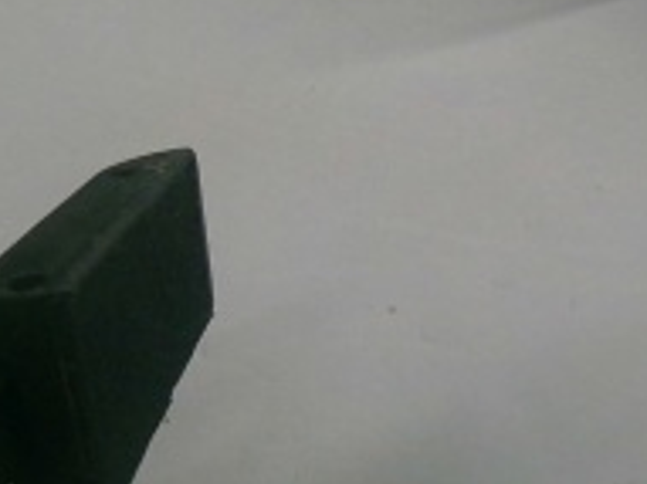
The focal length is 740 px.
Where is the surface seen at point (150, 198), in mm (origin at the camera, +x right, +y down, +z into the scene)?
(-21, -5, 94)

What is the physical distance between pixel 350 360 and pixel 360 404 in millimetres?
11

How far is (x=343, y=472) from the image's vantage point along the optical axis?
14.3 centimetres

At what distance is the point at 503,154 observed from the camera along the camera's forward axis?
0.684 feet

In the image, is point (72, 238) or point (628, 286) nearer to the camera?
point (72, 238)

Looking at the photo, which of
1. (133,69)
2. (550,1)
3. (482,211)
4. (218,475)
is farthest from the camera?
(550,1)

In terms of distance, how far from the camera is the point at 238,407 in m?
0.154

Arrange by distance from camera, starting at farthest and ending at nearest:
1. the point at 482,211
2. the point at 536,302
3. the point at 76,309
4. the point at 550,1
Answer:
the point at 550,1 → the point at 482,211 → the point at 536,302 → the point at 76,309

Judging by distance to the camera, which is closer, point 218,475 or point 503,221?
point 218,475

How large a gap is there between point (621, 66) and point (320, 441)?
6.70 inches

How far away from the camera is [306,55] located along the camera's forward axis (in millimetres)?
243

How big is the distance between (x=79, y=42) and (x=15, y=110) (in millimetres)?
38

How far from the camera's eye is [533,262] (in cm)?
17.9

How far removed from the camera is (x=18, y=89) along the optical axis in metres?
0.231

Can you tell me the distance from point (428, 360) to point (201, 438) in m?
0.049

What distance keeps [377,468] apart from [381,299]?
0.042 meters

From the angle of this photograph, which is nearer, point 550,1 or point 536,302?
point 536,302

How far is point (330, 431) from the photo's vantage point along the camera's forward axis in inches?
5.88

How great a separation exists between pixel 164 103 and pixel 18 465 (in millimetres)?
159

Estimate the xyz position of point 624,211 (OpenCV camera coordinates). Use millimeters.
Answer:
(82, -8, 191)

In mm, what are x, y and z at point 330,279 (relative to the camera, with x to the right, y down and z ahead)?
(2, 9, 177)

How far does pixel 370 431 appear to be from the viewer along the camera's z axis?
0.489 ft

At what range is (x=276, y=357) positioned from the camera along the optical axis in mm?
162
